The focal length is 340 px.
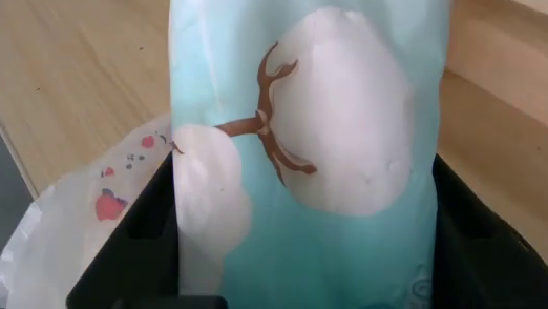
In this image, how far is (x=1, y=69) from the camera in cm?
42.8

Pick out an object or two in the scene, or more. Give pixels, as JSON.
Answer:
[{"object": "bag", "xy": [66, 233]}, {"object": "pack", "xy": [306, 159]}]

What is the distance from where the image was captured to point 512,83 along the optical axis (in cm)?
42.2

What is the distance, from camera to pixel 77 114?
0.39 meters

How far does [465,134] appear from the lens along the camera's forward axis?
42.1cm

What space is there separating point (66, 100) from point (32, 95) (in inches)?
1.69

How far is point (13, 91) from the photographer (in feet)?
1.34

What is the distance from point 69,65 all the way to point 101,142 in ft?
0.48

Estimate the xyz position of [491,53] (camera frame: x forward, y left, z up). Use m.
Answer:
(0.423, -0.273, 0.127)

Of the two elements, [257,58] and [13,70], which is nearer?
[257,58]

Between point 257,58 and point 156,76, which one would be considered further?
point 156,76

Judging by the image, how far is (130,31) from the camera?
0.50 m

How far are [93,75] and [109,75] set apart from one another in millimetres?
19

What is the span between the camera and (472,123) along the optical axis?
43.4 cm

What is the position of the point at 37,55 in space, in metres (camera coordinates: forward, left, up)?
(0.450, 0.314, 0.132)

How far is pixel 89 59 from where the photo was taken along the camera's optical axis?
45.3cm

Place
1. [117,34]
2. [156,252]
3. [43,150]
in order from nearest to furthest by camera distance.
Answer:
[156,252] < [43,150] < [117,34]

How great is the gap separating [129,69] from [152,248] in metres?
0.42
